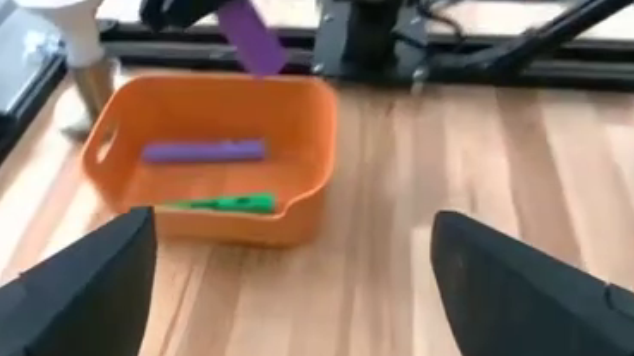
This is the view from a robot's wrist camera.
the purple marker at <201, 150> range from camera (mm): 533
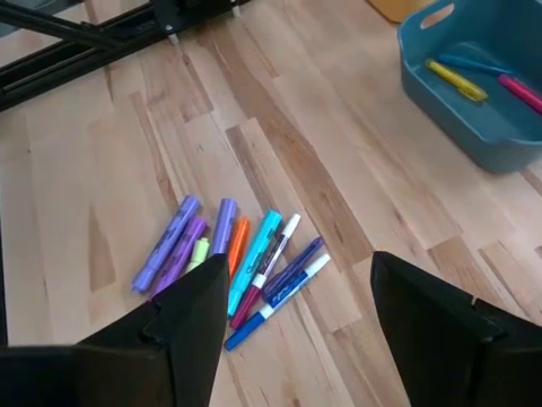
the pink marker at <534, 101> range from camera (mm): 415
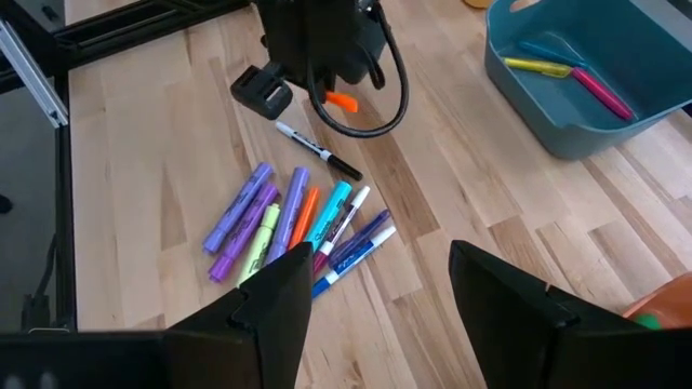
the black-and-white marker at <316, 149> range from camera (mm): 425
